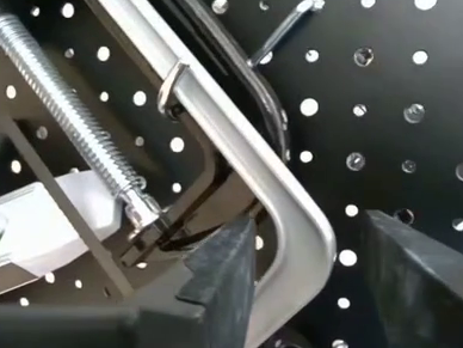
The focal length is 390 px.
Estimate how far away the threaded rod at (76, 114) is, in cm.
13.8
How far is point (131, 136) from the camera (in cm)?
16.0
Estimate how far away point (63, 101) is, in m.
0.144
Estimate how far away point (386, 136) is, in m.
0.130
